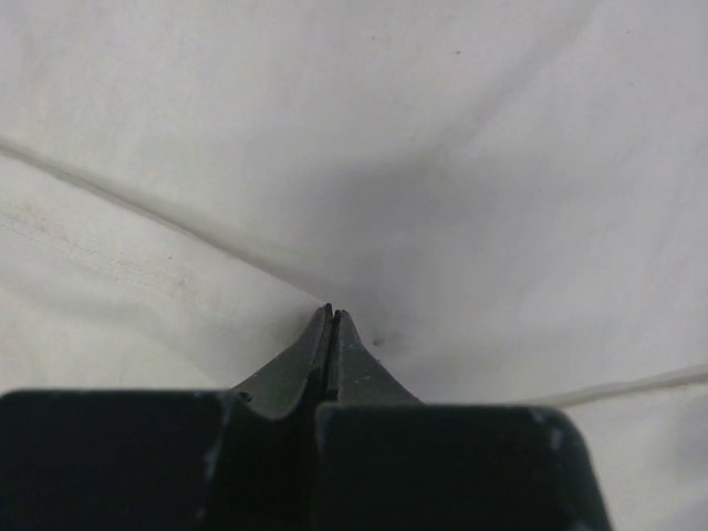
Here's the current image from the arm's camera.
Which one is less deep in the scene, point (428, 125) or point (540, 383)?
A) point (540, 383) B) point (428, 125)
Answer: B
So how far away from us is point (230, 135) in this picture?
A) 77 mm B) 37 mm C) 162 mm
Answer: C
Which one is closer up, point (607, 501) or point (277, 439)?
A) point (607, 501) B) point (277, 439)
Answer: B
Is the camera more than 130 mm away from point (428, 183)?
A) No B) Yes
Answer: B
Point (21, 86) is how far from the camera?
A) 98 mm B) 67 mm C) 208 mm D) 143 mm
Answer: D
